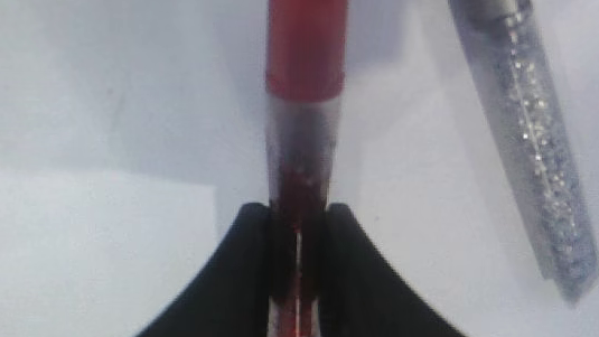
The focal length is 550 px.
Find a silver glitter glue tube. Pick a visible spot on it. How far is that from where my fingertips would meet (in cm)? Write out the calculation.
Where the fingertips would meet: at (294, 243), depth: about 12.0 cm
Silver glitter glue tube: at (514, 62), depth: about 12.7 cm
Forward = object depth - fingertip depth = 12.7 - 12.0 = 0.7 cm
Right of the fingertips: about 5.1 cm
Down from the fingertips: about -4.0 cm
Distance = sqrt(forward^2 + right^2 + down^2) = sqrt(0.7^2 + 5.1^2 + (-4.0)^2) = 6.5 cm
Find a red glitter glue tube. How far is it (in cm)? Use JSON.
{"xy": [309, 16], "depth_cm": 8.7}
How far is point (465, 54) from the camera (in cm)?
13.6
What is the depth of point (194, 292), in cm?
8.3
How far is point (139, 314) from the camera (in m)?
0.16
